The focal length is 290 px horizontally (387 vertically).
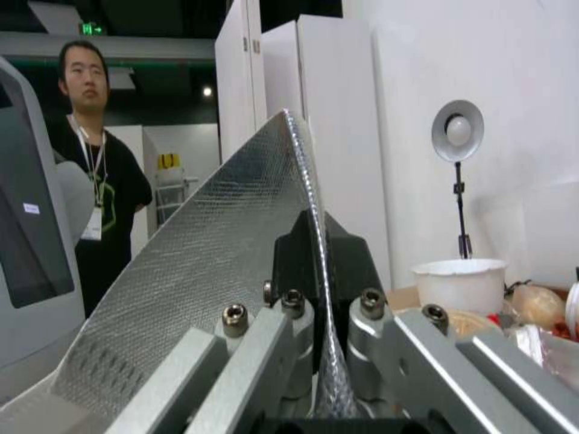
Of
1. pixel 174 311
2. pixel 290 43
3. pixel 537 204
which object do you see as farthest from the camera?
pixel 290 43

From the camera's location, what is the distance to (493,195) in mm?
982

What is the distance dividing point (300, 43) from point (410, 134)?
626mm

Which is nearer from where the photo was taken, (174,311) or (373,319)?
(373,319)

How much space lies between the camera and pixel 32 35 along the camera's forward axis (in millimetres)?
3498

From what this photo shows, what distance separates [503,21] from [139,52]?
4148 mm

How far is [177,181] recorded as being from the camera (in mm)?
3958

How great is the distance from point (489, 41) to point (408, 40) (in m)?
0.431

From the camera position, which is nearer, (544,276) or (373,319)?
(373,319)

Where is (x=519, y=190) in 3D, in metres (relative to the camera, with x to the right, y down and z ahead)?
(0.705, -0.066, 0.898)

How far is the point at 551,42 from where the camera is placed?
79.6 centimetres

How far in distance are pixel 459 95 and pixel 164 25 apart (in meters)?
4.272

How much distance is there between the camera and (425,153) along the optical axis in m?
1.288

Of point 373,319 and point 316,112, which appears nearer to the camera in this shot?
point 373,319

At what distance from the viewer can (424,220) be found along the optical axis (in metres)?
1.321

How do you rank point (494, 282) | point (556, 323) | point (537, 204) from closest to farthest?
1. point (556, 323)
2. point (494, 282)
3. point (537, 204)

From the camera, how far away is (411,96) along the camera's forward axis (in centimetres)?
135.1

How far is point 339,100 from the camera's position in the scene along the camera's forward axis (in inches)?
59.45

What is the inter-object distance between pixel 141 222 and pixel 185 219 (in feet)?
10.979

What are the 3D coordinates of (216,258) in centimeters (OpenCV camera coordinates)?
(-4.5, 1.8, 17.7)

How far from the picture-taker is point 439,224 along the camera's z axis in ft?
4.038

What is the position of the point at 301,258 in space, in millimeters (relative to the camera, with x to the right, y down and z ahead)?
(4, 11, 111)

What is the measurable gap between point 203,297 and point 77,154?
1.253 metres
